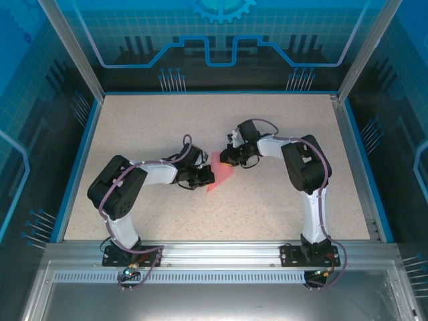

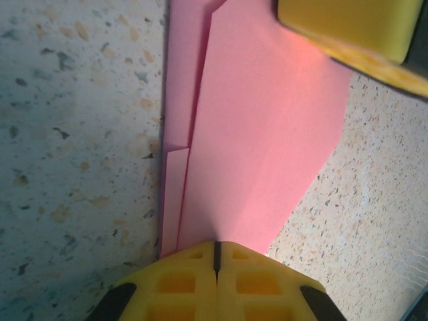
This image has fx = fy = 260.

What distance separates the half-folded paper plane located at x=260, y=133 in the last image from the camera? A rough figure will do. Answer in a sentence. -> The half-folded paper plane located at x=260, y=133 in the last image is at a depth of 10 centimeters.
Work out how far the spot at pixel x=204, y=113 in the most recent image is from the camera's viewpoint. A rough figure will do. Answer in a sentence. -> The spot at pixel x=204, y=113 in the most recent image sits 8 centimeters from the camera.
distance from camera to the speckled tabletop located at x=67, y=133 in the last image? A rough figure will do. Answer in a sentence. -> The distance between the lens and the speckled tabletop located at x=67, y=133 in the last image is 6 centimeters.
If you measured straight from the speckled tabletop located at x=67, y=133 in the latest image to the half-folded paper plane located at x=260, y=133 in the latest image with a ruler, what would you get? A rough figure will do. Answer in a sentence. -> A straight line from the speckled tabletop located at x=67, y=133 in the latest image to the half-folded paper plane located at x=260, y=133 in the latest image would be 6 centimeters long.
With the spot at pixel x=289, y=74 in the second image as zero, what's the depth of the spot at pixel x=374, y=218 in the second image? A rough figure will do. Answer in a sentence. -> With the spot at pixel x=289, y=74 in the second image set to zero depth, the spot at pixel x=374, y=218 in the second image sits at 9 centimeters.
